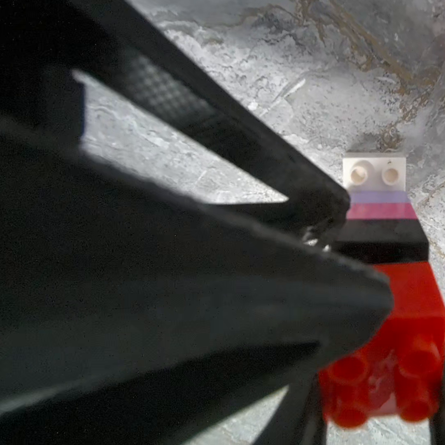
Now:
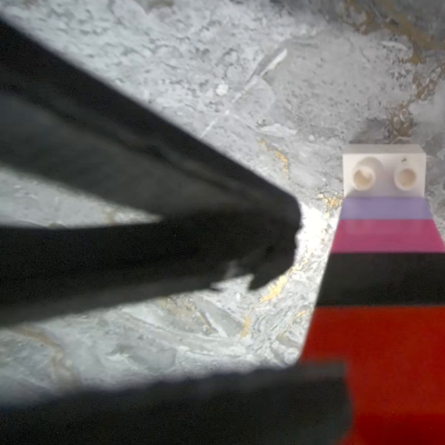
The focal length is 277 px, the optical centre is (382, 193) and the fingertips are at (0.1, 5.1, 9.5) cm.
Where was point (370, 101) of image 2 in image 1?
[367, 120]
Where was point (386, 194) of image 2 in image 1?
[376, 188]
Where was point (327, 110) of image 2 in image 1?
[333, 125]
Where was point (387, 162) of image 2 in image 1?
[376, 164]
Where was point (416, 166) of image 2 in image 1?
[398, 167]
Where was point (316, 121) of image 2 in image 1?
[324, 133]
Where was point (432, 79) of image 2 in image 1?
[414, 106]
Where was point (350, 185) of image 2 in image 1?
[348, 181]
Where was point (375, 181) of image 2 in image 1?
[367, 178]
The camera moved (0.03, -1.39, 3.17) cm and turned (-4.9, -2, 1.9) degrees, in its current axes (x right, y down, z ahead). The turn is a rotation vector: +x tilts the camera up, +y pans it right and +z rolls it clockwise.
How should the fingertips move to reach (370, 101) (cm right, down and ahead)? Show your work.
Same point in image 1: (367, 120)
Lens distortion: small
With the camera's turn undone = (367, 120) rotated by (4.9, 2, -1.9) degrees = (374, 95)
Shift in y = 95 - 101 = -6 px, too small to triangulate
Depth by eye ≈ 11.6 cm
Right of the camera ≈ -0.5 cm
Down from the camera ≈ -3.6 cm
From the fingertips = (right, down, depth) - fingertips = (-0.5, -3.6, 11.6) - (0.1, 5.1, 9.5) = (-0.6, -8.7, 2.1) cm
If I closed now, would that point be between the fingertips? no
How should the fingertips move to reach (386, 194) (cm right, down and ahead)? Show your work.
Same point in image 1: (376, 188)
Lens distortion: small
With the camera's turn undone = (376, 188) rotated by (4.9, 2, -1.9) degrees = (385, 164)
Shift in y = 164 - 194 = -30 px
Pixels from centre = 164 - 193 = -29 px
Depth = (focal length × move down - pixels from centre × move ahead) / shift = (277 × (-1.39) - (-29) × 3.17) / (-30) = (-385.03 - (-91.93)) / (-30) = -293.1 / (-30) = 9.8 cm
Right of the camera = (x - centre x) × depth / focal length = (386 - 382) × 9.8 / 277 = 0.1 cm
Down from the camera = (y - centre y) × depth / focal length = (194 - 193) × 9.8 / 277 = 0.0 cm
From the fingertips = (right, down, depth) - fingertips = (0.1, 0.0, 9.8) - (0.1, 5.1, 9.5) = (0.0, -5.1, 0.3) cm
If I closed now, would that point be between the fingertips? no
